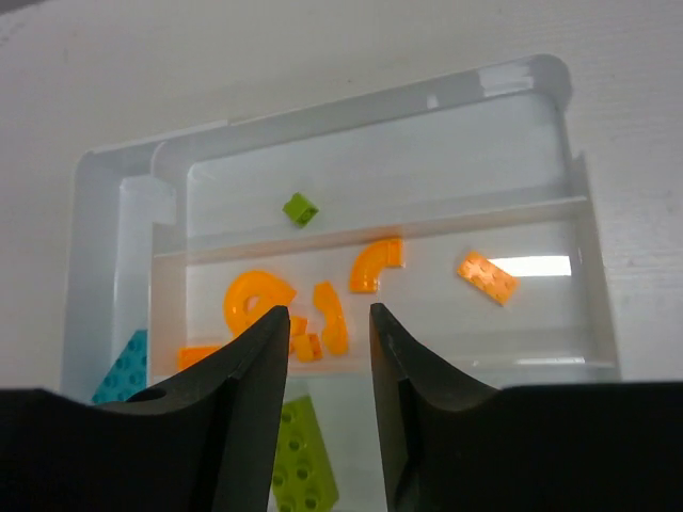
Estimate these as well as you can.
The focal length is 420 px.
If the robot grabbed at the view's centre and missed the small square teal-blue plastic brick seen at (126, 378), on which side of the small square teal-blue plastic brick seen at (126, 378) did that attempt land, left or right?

right

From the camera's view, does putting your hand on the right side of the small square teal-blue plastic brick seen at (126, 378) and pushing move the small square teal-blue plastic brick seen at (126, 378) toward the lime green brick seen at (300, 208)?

no

